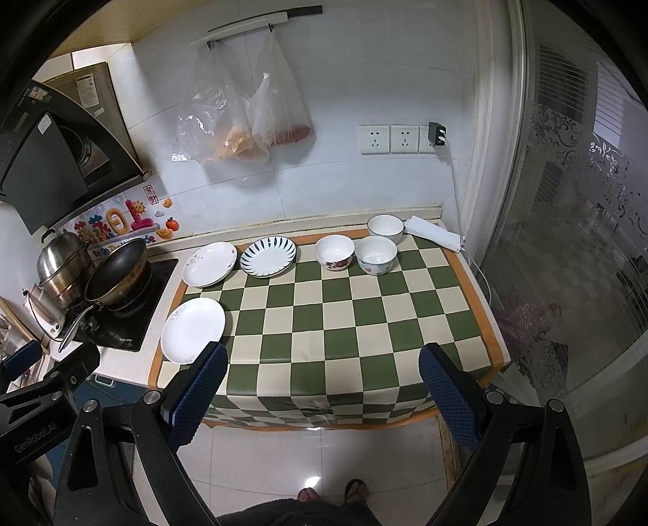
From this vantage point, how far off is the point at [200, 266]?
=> 0.808 meters
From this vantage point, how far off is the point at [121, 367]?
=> 0.546 meters
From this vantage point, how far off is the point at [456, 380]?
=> 0.079 meters
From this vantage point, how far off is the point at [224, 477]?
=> 0.898 meters
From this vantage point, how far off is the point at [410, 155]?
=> 0.676 meters
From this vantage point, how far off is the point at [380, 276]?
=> 0.681 meters
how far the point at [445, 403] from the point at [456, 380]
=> 0.011 meters
